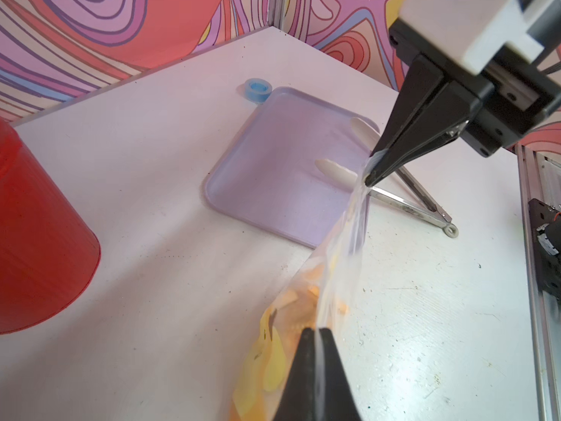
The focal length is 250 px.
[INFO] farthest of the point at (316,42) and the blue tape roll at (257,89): the point at (316,42)
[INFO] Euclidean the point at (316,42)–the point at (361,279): 66.8 cm
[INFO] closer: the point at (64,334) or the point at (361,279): the point at (64,334)
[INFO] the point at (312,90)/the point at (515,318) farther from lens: the point at (312,90)
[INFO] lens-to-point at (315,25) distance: 68.4 cm
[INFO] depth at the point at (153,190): 34.6 cm
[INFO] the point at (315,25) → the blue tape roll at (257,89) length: 35.6 cm
